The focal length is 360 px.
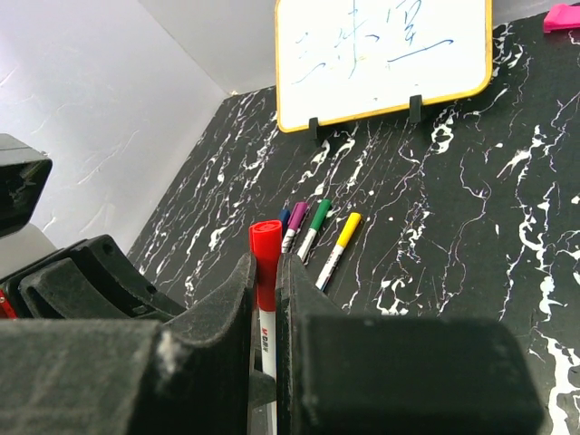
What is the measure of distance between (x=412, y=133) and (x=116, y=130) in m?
0.573

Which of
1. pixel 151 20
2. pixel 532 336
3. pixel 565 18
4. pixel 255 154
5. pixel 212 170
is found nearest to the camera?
pixel 532 336

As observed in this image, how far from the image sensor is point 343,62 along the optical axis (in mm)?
470

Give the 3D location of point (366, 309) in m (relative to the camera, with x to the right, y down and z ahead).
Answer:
(0.072, 0.084, 0.337)

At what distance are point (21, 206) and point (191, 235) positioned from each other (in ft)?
1.440

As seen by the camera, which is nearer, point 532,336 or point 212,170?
point 532,336

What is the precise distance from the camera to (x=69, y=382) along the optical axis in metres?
0.030

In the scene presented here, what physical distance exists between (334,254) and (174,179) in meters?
0.501

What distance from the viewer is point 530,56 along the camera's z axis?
0.381 m

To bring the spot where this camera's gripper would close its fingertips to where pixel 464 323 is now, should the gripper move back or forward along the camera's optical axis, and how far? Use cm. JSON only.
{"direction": "back", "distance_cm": 11.5}

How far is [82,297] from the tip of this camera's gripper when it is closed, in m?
0.086

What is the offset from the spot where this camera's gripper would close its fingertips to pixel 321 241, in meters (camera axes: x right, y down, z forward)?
(0.044, 0.007, 0.269)

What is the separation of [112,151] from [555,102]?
710 mm

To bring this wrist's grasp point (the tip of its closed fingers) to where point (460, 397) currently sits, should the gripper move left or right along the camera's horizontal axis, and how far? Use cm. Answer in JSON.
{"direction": "right", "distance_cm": 2.2}

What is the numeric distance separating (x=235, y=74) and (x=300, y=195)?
44.1 centimetres

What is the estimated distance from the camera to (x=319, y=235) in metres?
0.425

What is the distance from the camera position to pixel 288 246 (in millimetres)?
442

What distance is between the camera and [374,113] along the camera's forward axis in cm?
44.1

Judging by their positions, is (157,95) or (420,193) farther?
(157,95)

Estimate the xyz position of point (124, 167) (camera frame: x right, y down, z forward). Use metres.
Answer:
(-0.338, -0.109, 0.722)

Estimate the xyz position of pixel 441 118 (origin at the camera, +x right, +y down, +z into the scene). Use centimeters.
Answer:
(17.5, -11.9, 41.0)

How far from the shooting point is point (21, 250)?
16.7cm

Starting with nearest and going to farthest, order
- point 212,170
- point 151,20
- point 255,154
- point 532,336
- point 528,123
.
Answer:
point 532,336 → point 528,123 → point 255,154 → point 212,170 → point 151,20

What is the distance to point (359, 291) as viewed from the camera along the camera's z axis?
0.352m

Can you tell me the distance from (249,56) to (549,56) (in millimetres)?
521

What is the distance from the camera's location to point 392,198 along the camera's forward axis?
0.389 metres

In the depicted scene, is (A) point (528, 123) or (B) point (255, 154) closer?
(A) point (528, 123)
